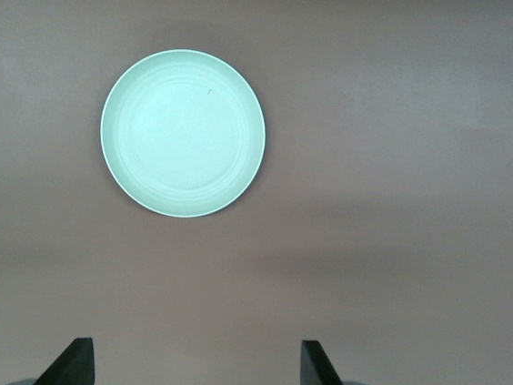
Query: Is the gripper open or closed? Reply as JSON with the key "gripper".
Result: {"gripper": "open"}
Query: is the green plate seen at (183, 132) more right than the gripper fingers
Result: no
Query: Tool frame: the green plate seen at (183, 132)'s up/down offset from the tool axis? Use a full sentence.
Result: In the gripper frame, the vertical correction needed to align with the green plate seen at (183, 132) is 14.4 cm up.
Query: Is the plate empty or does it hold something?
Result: The plate is empty.
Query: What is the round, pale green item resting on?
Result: It is resting on a plain grayish-brown surface.
